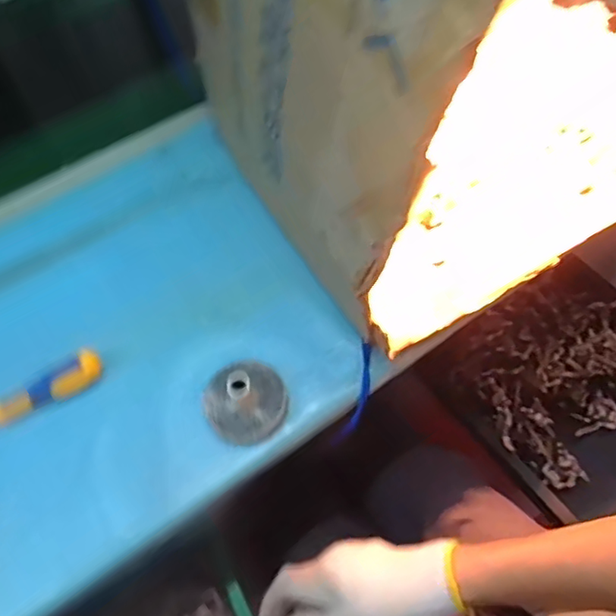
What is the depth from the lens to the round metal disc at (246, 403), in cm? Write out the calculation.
Edge pixels: (202, 403), (289, 403)
True size across the line of sight ≈ 8.3 cm
Size in the image = 289 − 202 = 87 px
Focal length ≈ 560 px
Distance from the camera = focal length × true size / size in the image = 560 × 8.3 / 87 = 53.4 cm
